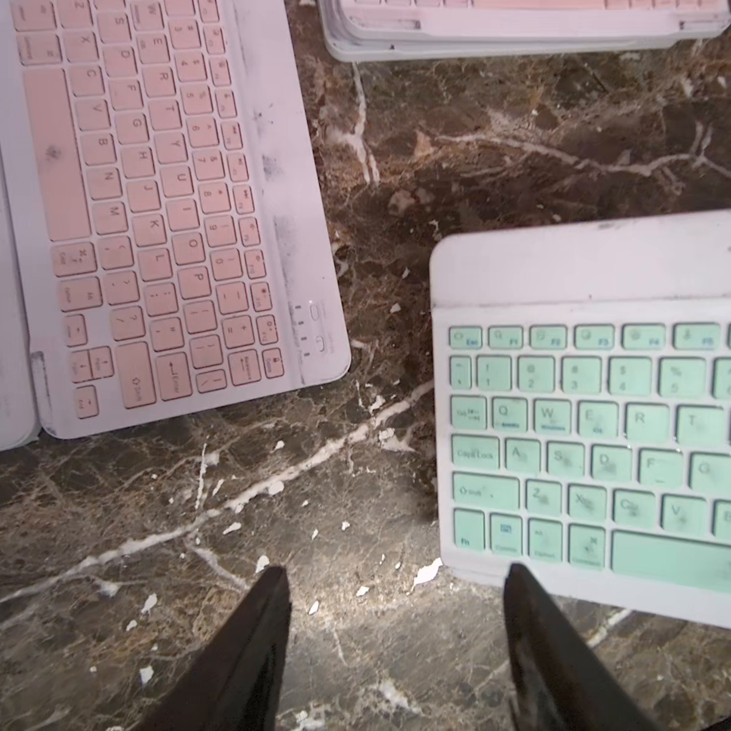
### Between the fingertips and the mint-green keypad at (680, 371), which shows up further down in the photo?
In the photo, the fingertips appear further down.

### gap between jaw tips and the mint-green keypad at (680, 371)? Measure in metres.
Around 0.126 m, I'd say.

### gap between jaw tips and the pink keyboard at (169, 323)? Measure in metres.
Around 0.178 m, I'd say.

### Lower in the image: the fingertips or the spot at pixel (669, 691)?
The spot at pixel (669, 691) is lower in the image.

